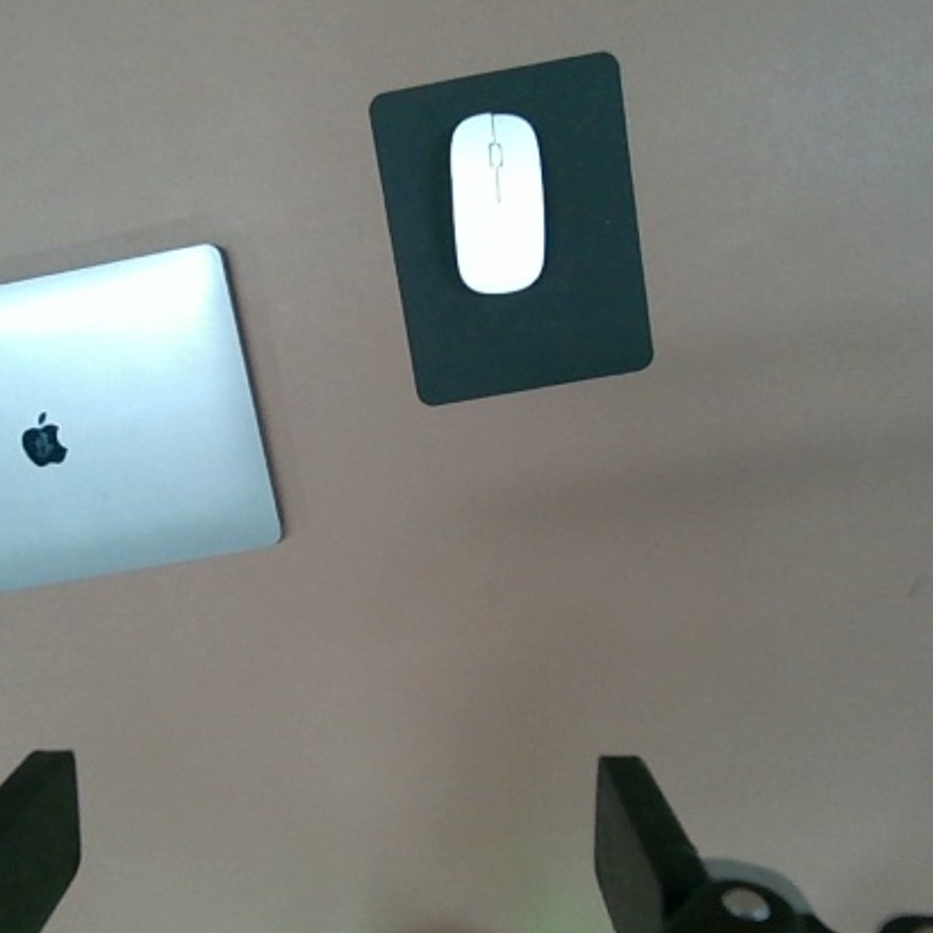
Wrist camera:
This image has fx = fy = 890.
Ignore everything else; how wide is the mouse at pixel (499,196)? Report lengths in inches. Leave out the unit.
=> 2.2
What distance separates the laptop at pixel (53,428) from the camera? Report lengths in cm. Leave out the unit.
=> 61.9
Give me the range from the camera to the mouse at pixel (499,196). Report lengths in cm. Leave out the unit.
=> 55.8
